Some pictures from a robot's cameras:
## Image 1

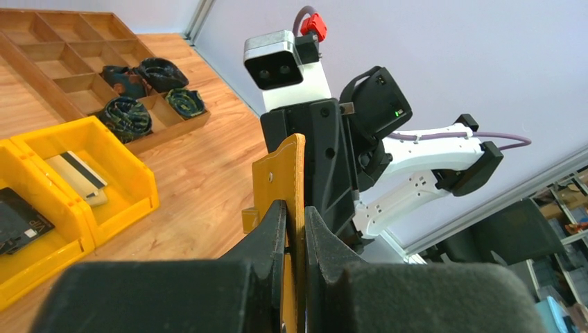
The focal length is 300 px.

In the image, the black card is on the left.
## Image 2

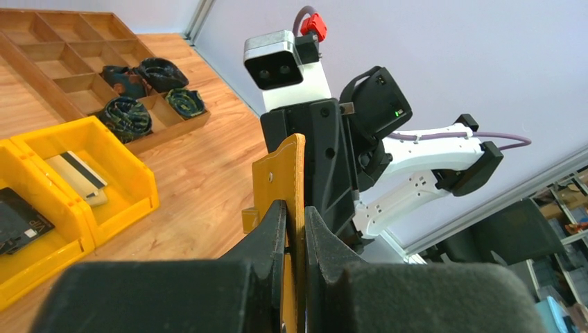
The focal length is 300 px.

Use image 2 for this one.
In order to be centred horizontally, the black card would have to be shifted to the right.
